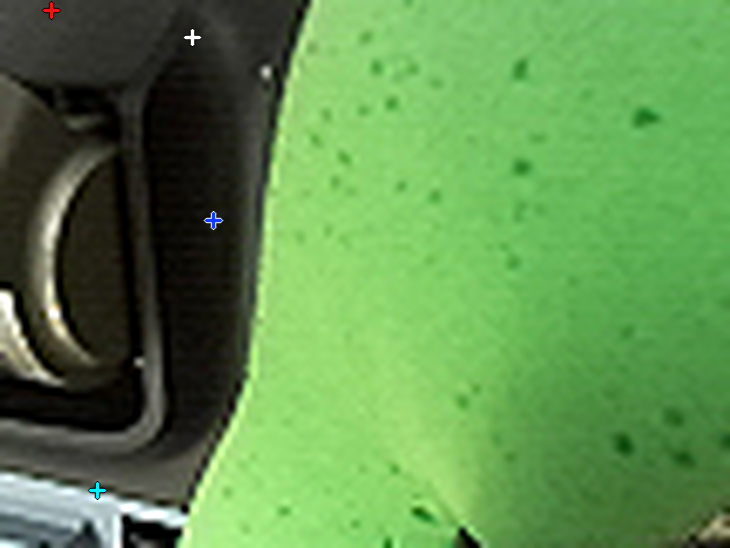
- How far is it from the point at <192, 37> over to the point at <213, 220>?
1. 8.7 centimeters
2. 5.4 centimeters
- 1.
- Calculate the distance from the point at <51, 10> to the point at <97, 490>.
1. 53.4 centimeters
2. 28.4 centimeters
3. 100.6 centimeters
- 2.
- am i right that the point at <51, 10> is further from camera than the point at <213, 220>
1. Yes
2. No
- 1.
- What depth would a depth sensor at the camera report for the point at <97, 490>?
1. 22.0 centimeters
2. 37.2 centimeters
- 2.
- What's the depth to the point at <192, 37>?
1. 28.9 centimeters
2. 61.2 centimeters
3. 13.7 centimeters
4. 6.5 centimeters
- 1.
